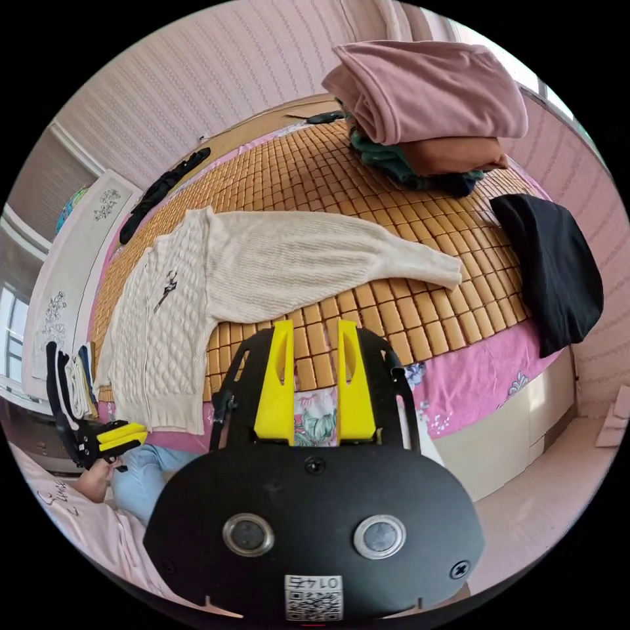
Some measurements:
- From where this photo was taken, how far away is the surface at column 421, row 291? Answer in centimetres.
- Around 22.1 cm.
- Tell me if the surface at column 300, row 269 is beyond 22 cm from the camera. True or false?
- True.
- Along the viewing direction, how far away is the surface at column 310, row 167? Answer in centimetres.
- Around 36.1 cm.
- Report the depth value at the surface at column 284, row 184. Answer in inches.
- Around 14.3 in.
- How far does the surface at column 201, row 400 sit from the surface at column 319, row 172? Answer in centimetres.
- Around 52.5 cm.
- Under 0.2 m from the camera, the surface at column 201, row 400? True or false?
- False.
